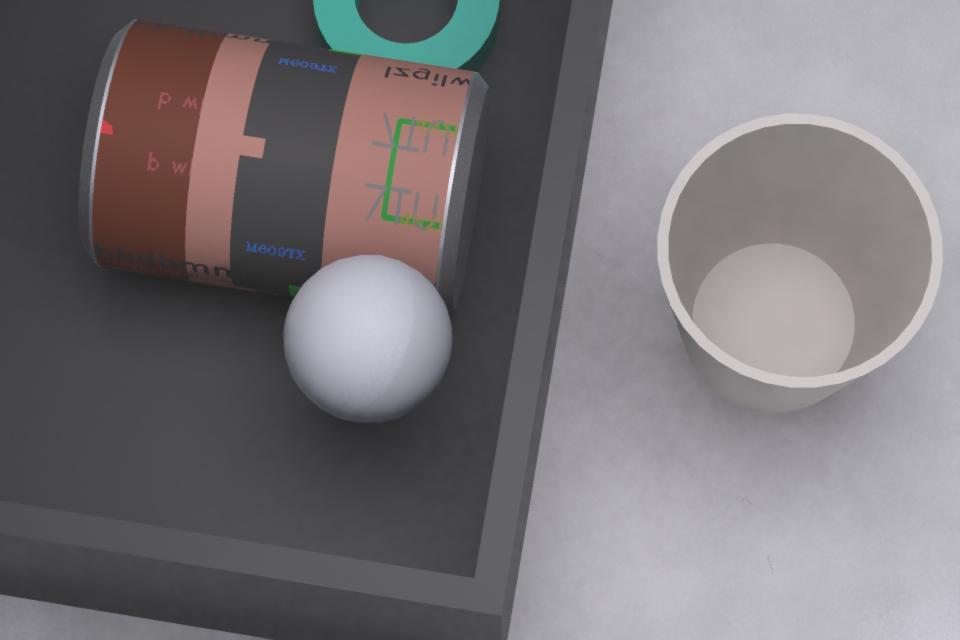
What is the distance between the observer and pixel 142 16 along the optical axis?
0.902m

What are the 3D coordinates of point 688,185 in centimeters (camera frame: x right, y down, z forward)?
(5.8, -3.8, 80.5)

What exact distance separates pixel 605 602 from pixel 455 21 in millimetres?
183

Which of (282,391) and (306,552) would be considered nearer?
(306,552)

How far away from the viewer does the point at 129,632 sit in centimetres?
85.6

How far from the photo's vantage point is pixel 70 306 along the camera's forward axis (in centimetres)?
87.8

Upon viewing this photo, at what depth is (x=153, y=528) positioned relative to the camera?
74.2 centimetres

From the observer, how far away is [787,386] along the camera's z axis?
31.00 inches

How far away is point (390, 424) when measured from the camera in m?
0.868

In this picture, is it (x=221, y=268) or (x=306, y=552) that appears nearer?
(x=306, y=552)

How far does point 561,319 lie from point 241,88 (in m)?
0.129

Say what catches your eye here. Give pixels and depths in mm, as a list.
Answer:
- cup [796, 259]: 879 mm

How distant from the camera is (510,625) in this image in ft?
2.807

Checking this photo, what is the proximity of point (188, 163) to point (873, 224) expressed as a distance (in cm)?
19.9

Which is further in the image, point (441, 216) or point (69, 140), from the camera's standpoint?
point (69, 140)

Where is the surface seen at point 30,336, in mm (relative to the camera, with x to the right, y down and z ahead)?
(-137, 5, 876)

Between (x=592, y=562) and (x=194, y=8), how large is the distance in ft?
0.703

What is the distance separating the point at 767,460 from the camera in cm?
86.8
